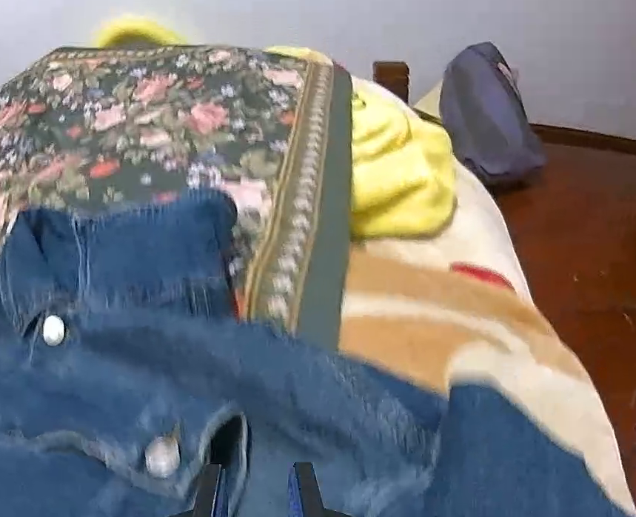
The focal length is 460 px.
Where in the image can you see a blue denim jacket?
(119, 420)

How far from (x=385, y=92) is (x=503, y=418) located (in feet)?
1.84

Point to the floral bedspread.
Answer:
(133, 117)

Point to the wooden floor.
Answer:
(622, 244)

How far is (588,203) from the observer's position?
138.7 cm

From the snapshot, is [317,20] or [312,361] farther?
[317,20]

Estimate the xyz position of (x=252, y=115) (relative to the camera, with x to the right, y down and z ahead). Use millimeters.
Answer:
(-69, -163, 492)

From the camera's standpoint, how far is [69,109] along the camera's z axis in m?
0.61

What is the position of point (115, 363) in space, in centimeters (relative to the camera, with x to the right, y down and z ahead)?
(-12.4, 6.1, 25.3)

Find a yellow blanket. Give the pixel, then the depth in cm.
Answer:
[392,169], 42.5 cm

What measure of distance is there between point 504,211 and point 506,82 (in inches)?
17.36

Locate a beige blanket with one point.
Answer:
[460, 301]

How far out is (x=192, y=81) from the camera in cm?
61.5

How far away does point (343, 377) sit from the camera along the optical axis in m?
0.21

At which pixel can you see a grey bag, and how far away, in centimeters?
(488,109), 133.3 centimeters

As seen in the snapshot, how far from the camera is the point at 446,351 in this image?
0.794 ft

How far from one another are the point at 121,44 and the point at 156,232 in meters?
1.31

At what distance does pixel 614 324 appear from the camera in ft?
3.32

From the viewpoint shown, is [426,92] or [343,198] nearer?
[343,198]

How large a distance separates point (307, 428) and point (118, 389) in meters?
0.12

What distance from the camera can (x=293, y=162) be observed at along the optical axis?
1.377 ft

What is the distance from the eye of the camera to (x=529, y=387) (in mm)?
237

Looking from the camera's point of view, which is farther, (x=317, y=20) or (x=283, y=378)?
(x=317, y=20)
